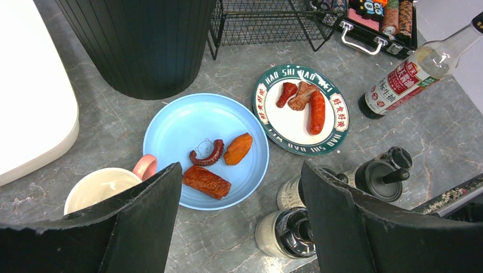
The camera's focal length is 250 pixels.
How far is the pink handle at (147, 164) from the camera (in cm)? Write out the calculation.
True size ≈ 3.0 cm
Endpoints: (138, 176), (155, 157)
Size in pixels = √((155 - 138)² + (176 - 157)²) = 25 px
Depth = focal length · true size / size in pixels = 250 · 3.0 / 25 = 30.0 cm
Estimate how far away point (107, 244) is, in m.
0.067
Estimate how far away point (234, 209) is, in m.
0.391
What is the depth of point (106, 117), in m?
0.402
